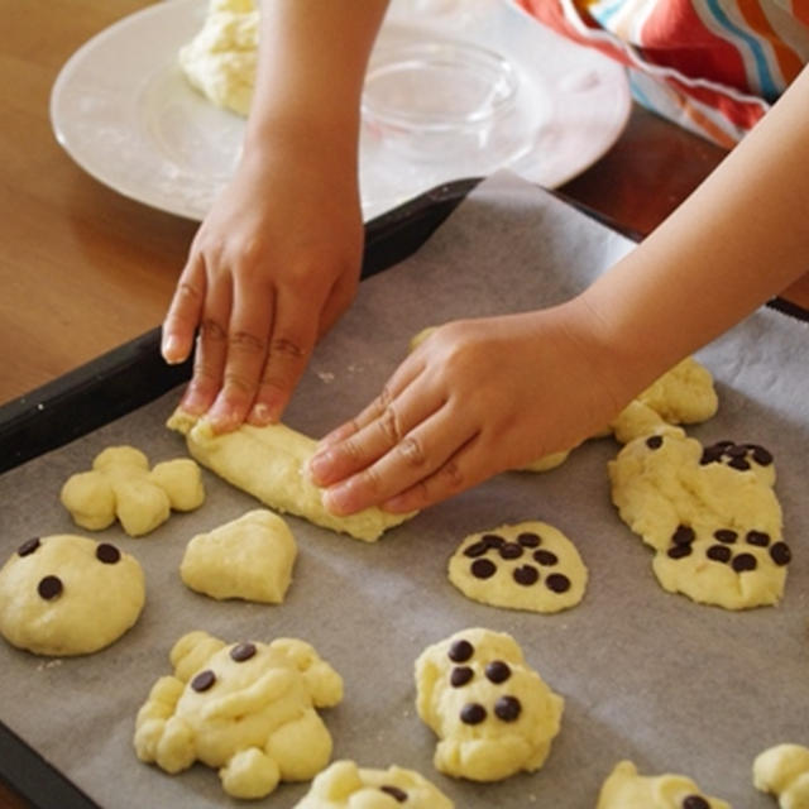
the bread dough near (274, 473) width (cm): 3.4
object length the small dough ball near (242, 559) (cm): 4.9
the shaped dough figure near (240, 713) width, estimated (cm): 7.8
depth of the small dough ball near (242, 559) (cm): 80.9
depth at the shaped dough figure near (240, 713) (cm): 74.7
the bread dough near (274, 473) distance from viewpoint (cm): 86.1
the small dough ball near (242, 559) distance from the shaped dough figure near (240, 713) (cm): 8.2
